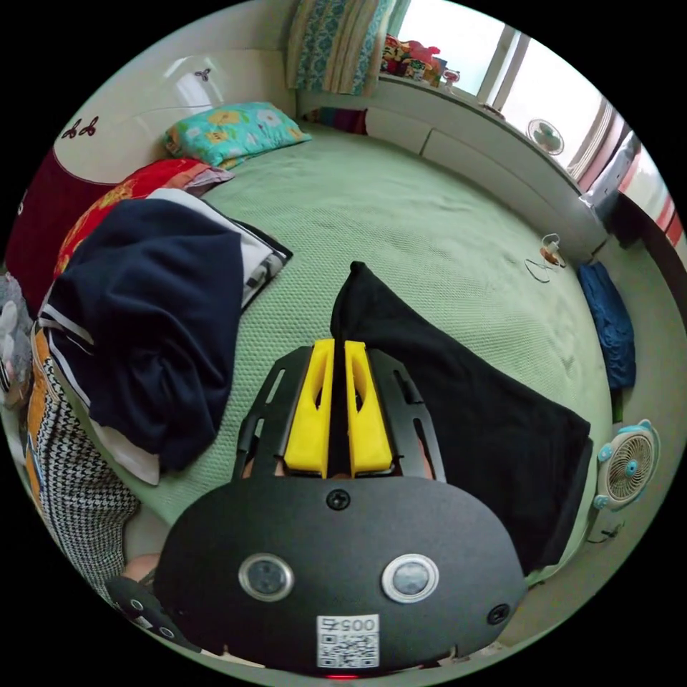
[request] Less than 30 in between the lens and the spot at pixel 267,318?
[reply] yes
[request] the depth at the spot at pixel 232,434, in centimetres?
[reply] Roughly 21.2 cm from the viewpoint.
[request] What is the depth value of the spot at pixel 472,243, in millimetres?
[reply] The spot at pixel 472,243 sits about 449 mm away.
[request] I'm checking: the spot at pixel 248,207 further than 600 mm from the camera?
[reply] no
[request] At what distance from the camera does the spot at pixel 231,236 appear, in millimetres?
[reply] The depth is 220 mm.
